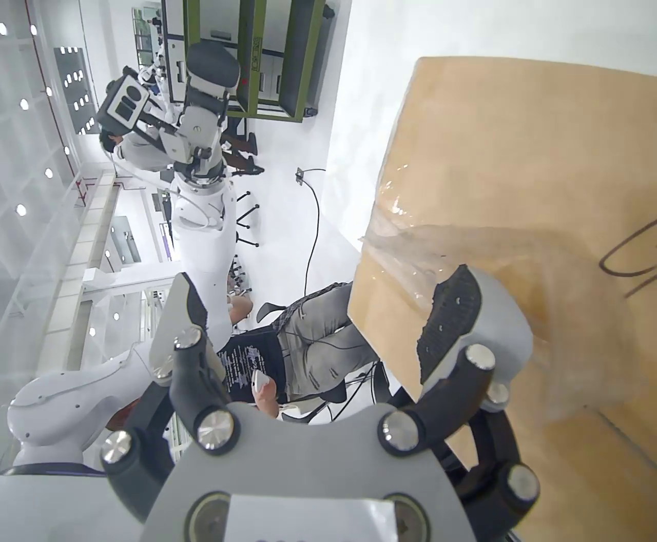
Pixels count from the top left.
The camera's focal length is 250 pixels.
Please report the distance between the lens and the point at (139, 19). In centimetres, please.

Maybe 391.1 cm.

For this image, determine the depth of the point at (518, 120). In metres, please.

It's 0.100 m away.

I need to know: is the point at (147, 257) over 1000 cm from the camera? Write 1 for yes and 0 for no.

0

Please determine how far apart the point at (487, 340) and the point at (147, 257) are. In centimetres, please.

They're about 653.9 cm apart.

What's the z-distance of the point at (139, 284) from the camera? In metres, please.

4.859 m, roughly.

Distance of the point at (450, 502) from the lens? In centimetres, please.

I'd say 4.4 cm.

